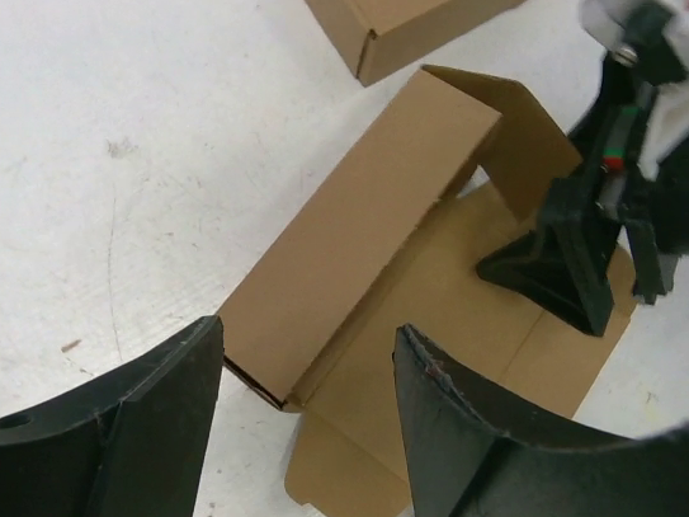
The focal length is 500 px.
[request] Report the depth value at pixel (341, 236). Use centimeters. Leave out the unit.
[reply] 23
[request] I'm checking: pixel (286, 306) further than 15 cm from the camera? (yes/no)
[reply] Yes.
[request] Report the depth value at pixel (137, 107). Use centimeters. Leave out the unit.
[reply] 33
[request] Please compute the straight-line distance between pixel (286, 306) and pixel (188, 120). Use centimeters. Leave out the unit.
[reply] 18
[request] which is nearer, pixel (14, 464) or pixel (188, 120)
[reply] pixel (14, 464)
[request] Is pixel (297, 76) or pixel (230, 333) the nearer one?
[reply] pixel (230, 333)
[request] How far does pixel (14, 464) sit from pixel (341, 236) (centimeters)? Leave out the unit.
[reply] 18
